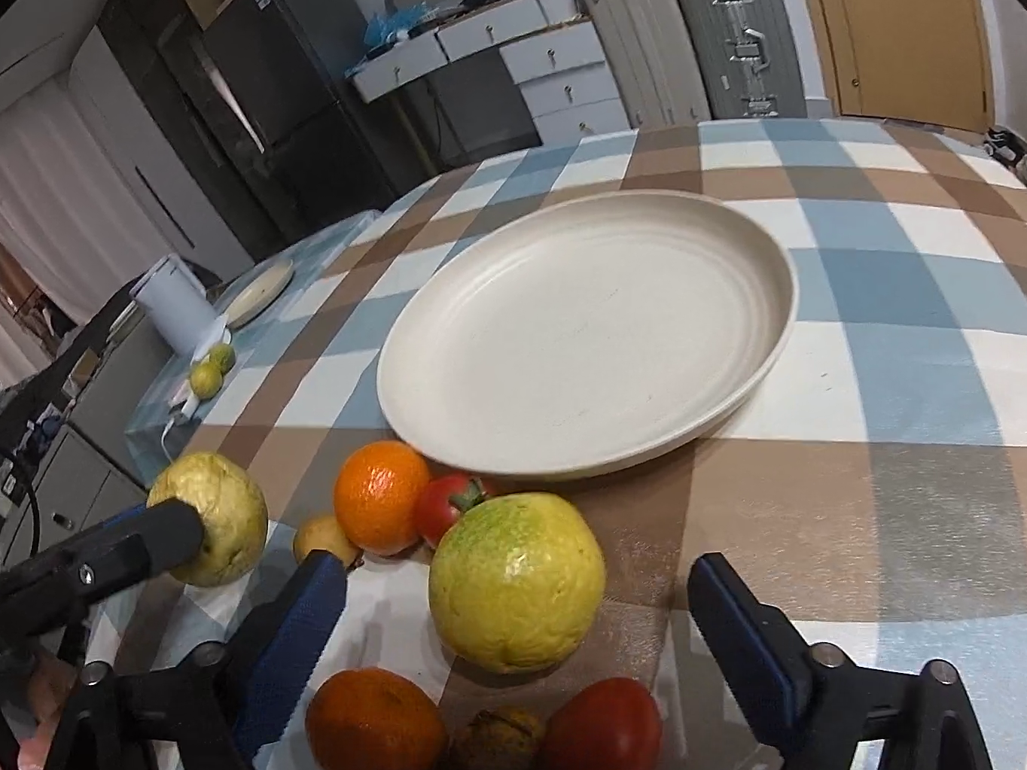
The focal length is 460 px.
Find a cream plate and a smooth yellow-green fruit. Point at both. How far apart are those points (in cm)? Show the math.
Cream plate: pixel (601, 328), depth ≈ 21.0 cm
Smooth yellow-green fruit: pixel (517, 569), depth ≈ 10.7 cm
Offset in the image plane ≈ 9.1 cm
Depth offset = 21.0 - 10.7 = 10.3 cm
Total distance = sqrt(offset in the image plane^2 + depth offset^2) = sqrt(9.1^2 + 10.3^2) = 13.7 cm
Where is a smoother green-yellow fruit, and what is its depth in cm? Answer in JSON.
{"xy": [203, 375], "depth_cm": 59.0}
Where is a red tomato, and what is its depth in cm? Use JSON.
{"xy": [601, 746], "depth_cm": 8.9}
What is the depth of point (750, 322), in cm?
17.5
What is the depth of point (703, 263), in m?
0.208
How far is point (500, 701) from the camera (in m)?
0.127
